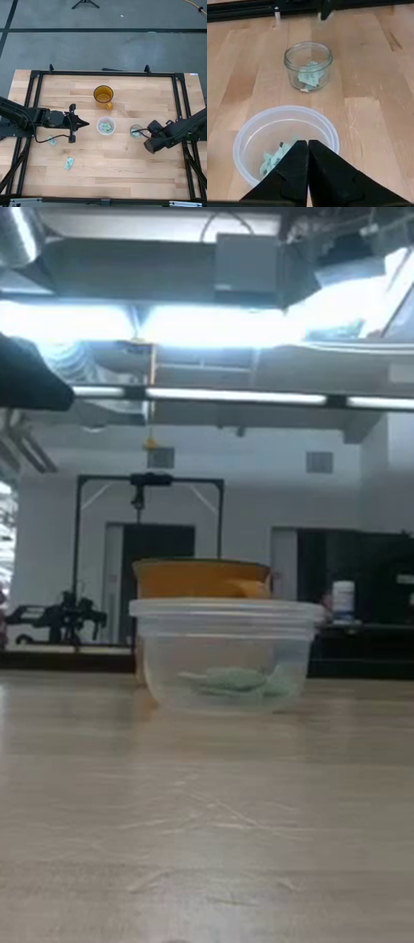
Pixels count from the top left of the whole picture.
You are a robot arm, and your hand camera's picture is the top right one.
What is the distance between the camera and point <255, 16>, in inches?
23.3 inches
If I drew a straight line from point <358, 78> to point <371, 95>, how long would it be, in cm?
4.4 centimeters
